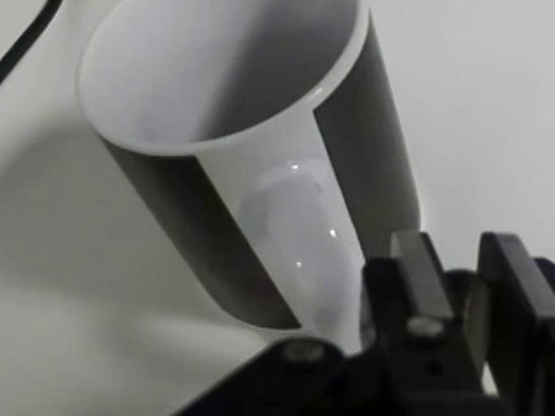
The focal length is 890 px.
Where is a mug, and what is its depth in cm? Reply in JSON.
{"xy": [231, 79], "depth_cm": 30.9}
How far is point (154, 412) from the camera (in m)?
0.298
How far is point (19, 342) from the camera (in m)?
0.334
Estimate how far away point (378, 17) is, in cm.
39.6
